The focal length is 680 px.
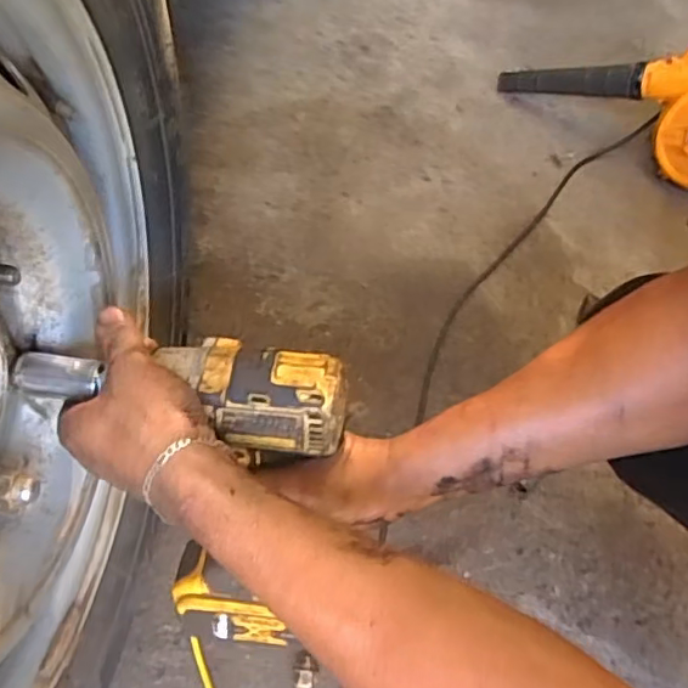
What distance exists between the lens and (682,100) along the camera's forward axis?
0.98 meters

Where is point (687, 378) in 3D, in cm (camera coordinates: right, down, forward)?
(18.0, 2.0, 36.4)

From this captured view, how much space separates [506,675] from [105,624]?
13.66 inches

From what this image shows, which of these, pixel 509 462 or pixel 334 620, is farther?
pixel 509 462

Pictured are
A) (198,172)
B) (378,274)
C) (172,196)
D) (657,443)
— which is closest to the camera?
(657,443)

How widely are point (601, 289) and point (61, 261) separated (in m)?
0.69

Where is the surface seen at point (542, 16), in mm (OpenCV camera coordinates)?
(355, -579, 1304)

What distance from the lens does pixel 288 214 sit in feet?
3.21

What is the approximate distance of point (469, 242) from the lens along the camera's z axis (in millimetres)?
958

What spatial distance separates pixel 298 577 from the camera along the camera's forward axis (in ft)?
0.98

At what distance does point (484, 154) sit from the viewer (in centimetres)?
108.0

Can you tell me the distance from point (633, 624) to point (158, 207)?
583 mm

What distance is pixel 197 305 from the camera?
2.858 ft

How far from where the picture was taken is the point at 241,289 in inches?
34.99

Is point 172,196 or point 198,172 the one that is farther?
point 198,172

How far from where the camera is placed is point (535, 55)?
1.25 metres

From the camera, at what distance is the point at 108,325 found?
0.40 m

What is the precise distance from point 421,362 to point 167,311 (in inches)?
13.56

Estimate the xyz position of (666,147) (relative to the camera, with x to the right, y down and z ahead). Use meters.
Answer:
(0.459, -0.272, 1.019)

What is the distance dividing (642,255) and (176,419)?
777mm

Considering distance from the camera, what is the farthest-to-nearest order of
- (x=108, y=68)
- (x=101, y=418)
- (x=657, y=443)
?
(x=108, y=68) > (x=657, y=443) > (x=101, y=418)

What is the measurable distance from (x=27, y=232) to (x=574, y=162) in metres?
0.89

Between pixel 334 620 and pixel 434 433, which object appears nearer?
pixel 334 620
